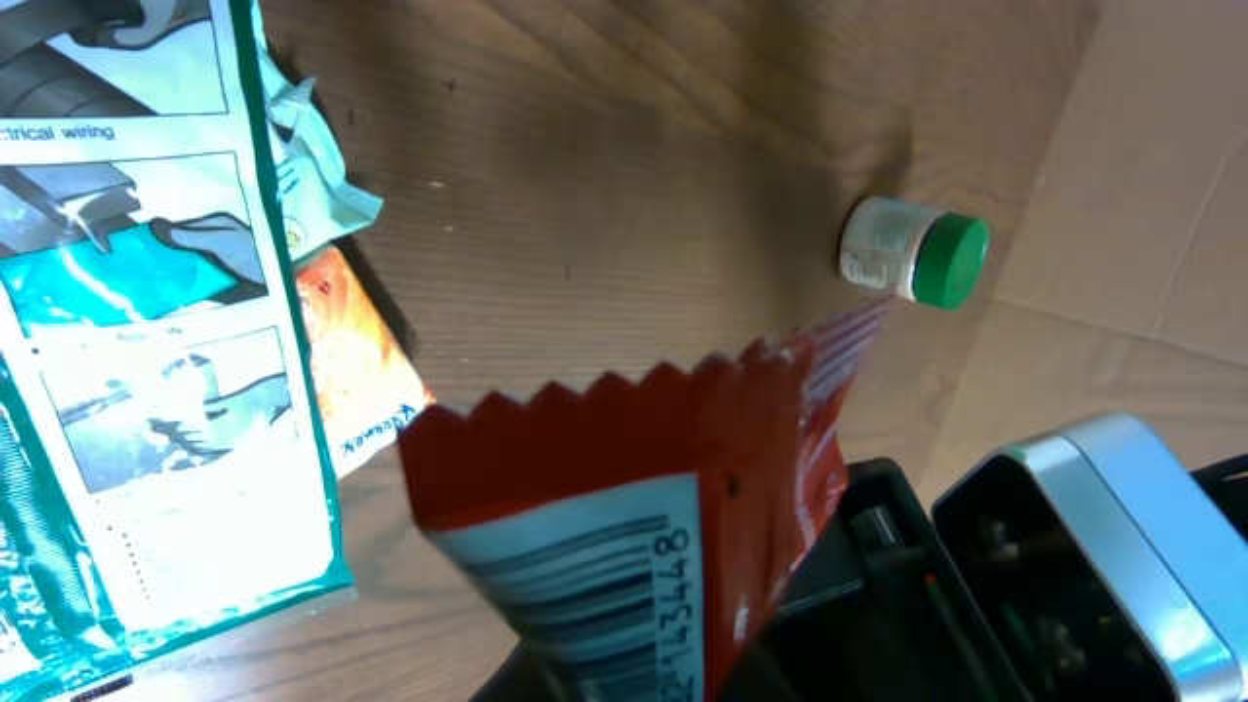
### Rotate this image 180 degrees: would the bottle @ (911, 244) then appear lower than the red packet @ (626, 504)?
yes

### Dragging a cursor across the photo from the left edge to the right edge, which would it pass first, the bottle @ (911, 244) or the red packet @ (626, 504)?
the red packet

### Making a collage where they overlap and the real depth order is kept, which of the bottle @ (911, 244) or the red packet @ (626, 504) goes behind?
the bottle

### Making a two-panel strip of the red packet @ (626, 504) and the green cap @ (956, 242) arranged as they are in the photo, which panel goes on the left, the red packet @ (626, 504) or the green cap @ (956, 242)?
the red packet

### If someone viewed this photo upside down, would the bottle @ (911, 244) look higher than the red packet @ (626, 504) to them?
no

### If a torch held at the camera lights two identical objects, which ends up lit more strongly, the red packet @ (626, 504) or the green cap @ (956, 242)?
the red packet

